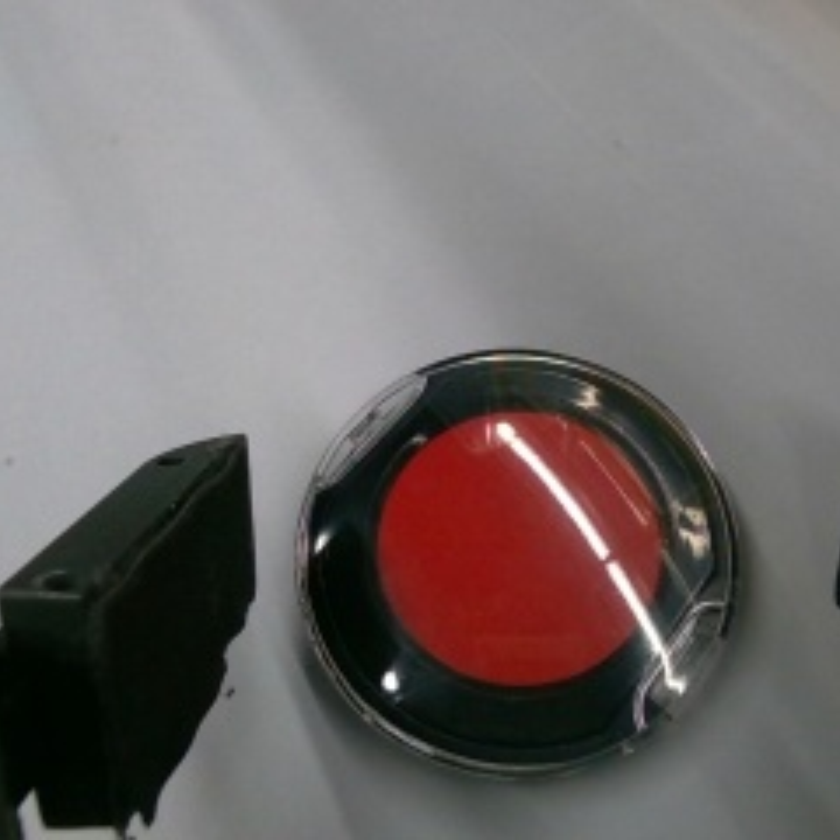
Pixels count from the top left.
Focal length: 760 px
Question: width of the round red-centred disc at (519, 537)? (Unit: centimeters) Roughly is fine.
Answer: Probably around 4 centimeters.

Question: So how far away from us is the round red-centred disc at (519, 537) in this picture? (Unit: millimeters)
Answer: I'd estimate 112 millimeters.

